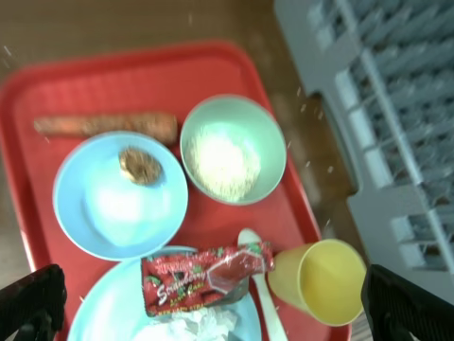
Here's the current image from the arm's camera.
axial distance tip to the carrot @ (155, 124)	23.8 centimetres
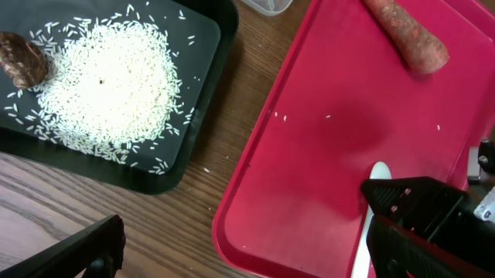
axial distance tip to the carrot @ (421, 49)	22.9 centimetres
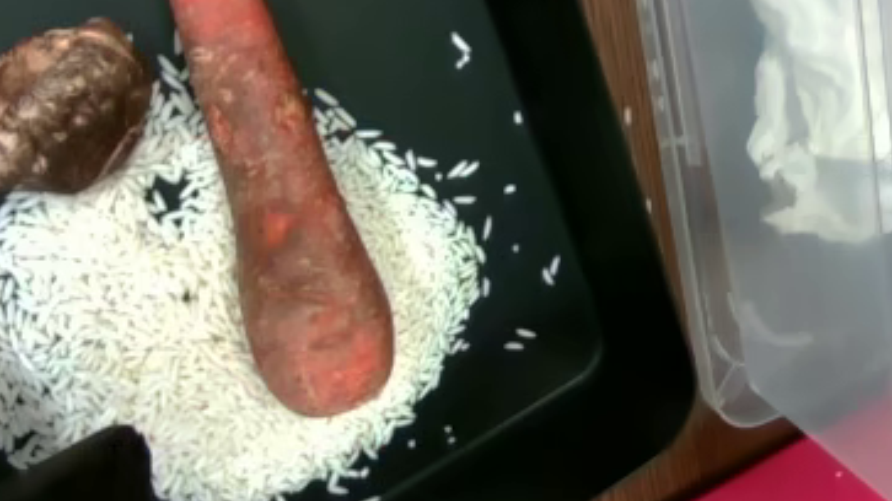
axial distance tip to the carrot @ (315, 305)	8.8 centimetres
